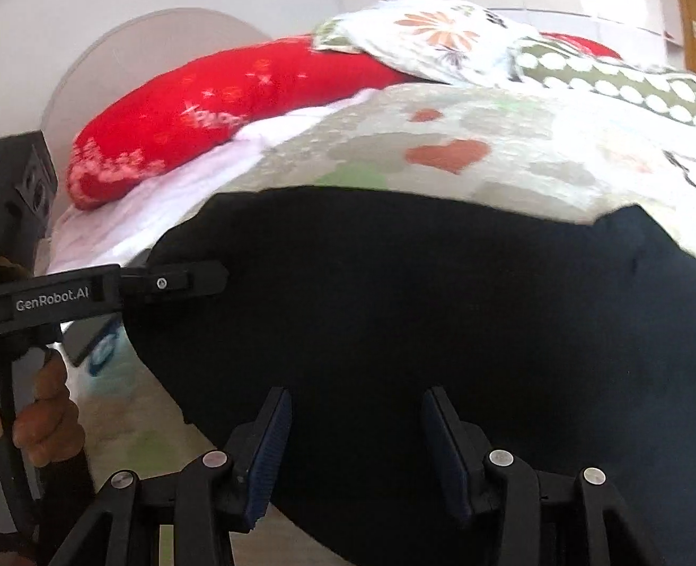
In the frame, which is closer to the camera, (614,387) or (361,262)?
(614,387)

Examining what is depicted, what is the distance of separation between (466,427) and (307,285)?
0.106 metres

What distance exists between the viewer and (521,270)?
14.4 cm

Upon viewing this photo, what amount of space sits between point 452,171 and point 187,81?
0.666 metres

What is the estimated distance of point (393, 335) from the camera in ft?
0.463

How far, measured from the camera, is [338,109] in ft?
1.784

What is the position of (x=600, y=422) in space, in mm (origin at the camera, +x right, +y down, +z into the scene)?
(100, 52, 92)

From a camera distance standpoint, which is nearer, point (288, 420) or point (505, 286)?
point (288, 420)

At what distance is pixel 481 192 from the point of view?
240 millimetres

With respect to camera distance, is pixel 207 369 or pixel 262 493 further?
pixel 207 369

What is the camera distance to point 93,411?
185 millimetres

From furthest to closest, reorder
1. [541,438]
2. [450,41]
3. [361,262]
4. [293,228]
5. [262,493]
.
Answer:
1. [450,41]
2. [293,228]
3. [361,262]
4. [541,438]
5. [262,493]

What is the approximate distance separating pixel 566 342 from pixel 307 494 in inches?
4.95

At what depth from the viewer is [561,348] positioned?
0.380 ft

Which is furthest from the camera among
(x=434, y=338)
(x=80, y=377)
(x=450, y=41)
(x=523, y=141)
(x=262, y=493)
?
(x=450, y=41)

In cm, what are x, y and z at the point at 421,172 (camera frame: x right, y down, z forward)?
(6.8, -10.4, 28.9)

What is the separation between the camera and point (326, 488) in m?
0.108

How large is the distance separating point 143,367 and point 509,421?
0.234 m

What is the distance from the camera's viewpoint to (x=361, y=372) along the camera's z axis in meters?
0.134

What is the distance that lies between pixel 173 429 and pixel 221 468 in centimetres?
12.2

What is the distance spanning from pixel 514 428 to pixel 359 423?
62 millimetres

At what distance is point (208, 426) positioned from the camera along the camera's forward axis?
0.139 m

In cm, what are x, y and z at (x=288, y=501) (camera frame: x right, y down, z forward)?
(-2.5, 8.8, 11.0)
